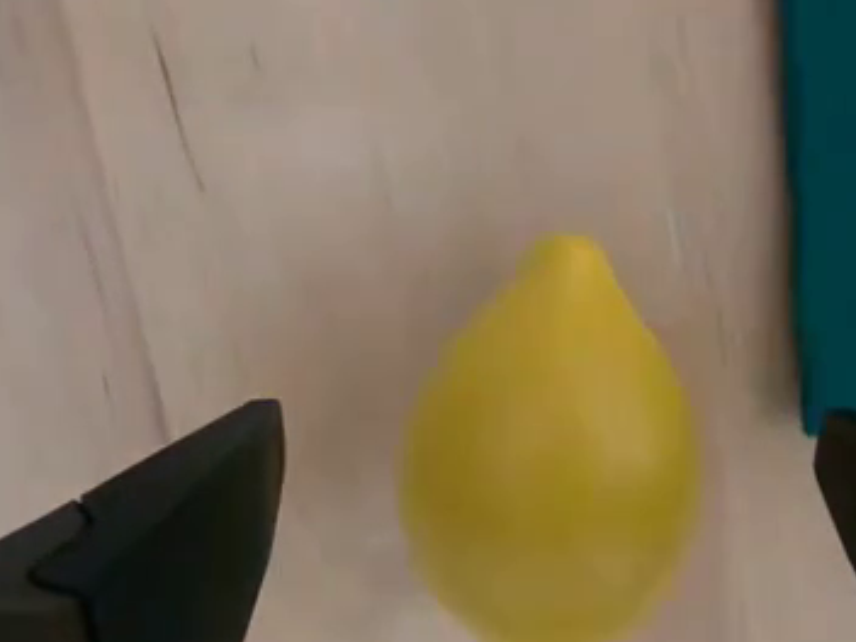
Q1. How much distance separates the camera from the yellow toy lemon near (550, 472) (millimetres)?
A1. 103

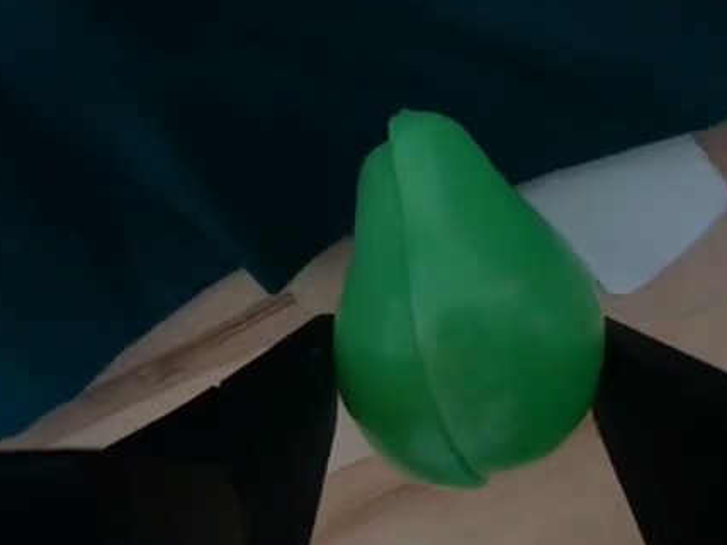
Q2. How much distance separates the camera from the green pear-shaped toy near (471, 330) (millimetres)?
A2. 80

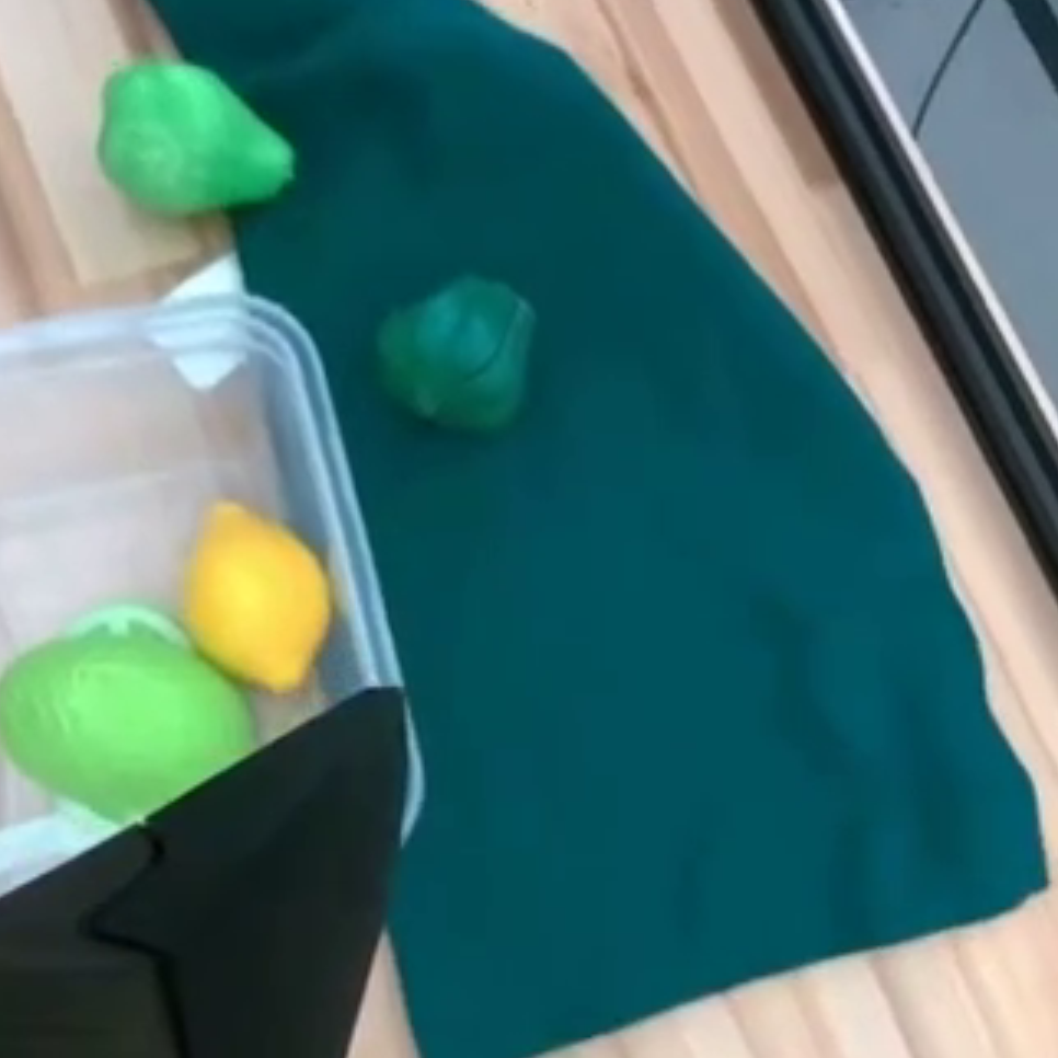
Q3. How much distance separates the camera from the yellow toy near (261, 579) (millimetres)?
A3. 317

